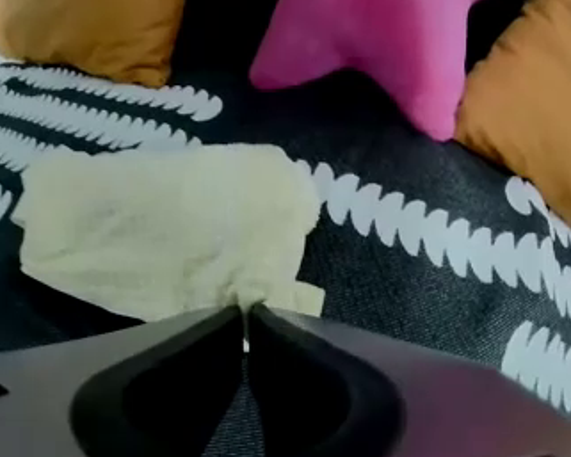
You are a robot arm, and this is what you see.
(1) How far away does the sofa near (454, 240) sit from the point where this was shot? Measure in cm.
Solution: 19.2 centimeters
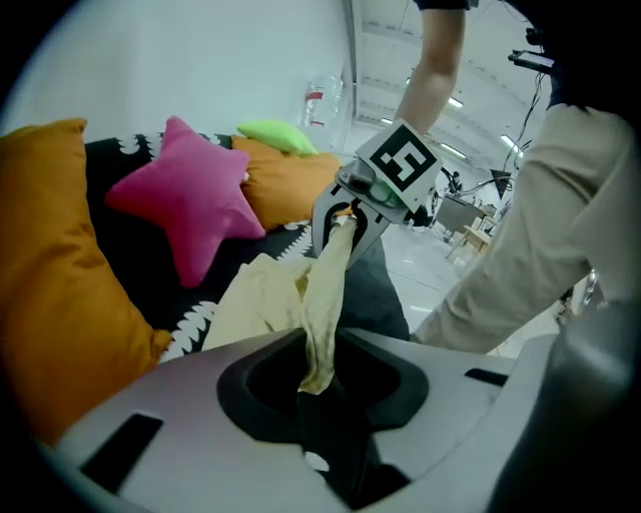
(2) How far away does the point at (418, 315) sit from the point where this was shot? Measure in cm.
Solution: 86.0 centimeters
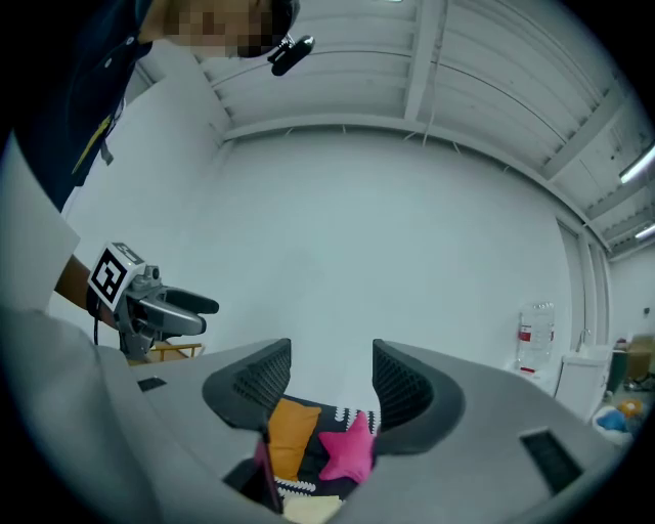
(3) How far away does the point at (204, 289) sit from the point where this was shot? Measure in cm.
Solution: 101.7 centimeters
